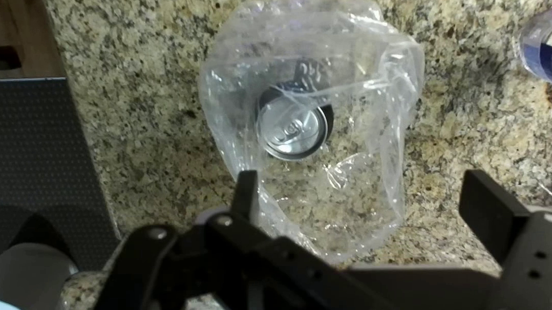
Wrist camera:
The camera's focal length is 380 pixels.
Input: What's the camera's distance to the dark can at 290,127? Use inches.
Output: 10.7 in
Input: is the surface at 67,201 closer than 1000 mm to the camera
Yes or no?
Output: No
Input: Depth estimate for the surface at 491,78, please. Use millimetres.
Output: 362 mm
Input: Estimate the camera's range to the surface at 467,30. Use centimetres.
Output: 34.4 cm
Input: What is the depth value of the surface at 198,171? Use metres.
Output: 0.446 m
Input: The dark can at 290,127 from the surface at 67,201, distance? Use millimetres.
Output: 1627 mm
